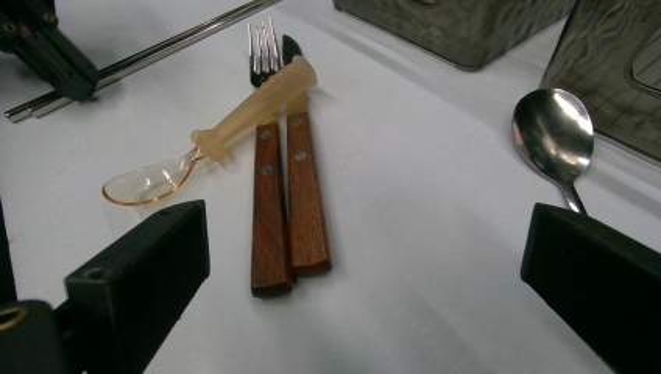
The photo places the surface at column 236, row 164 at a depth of 18.4 centimetres.
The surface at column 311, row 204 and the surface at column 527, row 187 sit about 10.0 centimetres from each other.
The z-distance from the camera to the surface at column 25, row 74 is 27.5 centimetres.
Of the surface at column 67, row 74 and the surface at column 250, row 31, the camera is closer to the surface at column 67, row 74.
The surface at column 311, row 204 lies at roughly 14.9 centimetres from the camera.
